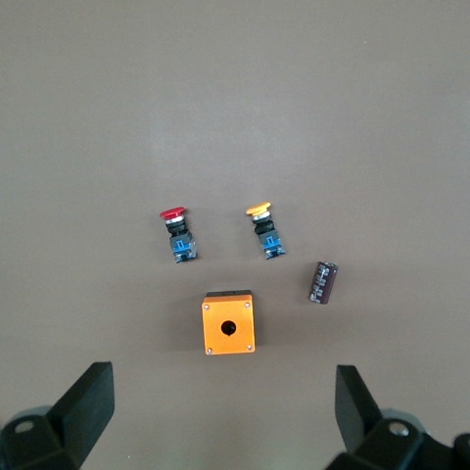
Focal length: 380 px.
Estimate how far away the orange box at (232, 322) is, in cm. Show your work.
Real size: about 7.2 cm
Edge pixels: (202, 324), (252, 321)
Size in the image = sqrt((252 - 202)^2 + (324 - 321)^2) = 50 px
Depth = focal length * real size / size in the image = 380 * 7.2 / 50 = 54.7 cm
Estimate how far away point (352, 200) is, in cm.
58.9
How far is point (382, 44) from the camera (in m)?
0.562
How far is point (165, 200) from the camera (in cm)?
58.5
